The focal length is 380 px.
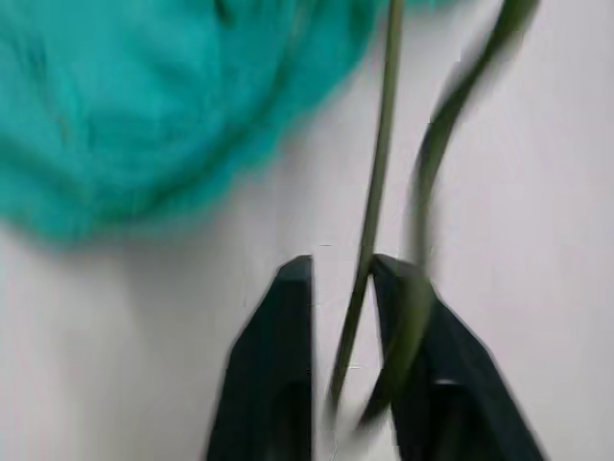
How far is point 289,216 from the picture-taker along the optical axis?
0.164m

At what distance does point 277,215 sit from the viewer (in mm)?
162

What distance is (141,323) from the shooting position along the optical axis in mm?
136

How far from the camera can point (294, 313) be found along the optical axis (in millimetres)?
72

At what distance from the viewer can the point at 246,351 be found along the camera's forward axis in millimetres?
67

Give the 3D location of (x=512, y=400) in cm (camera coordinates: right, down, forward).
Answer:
(3.5, 2.8, 6.2)

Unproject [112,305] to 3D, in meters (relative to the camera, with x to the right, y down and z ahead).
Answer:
(-0.068, 0.027, 0.135)

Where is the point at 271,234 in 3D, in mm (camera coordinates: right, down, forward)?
(-13, 1, 160)

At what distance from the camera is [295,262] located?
8.8 centimetres

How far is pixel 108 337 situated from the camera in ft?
0.437

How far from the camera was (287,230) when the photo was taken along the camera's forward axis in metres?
0.163

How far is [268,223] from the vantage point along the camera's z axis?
6.30 inches
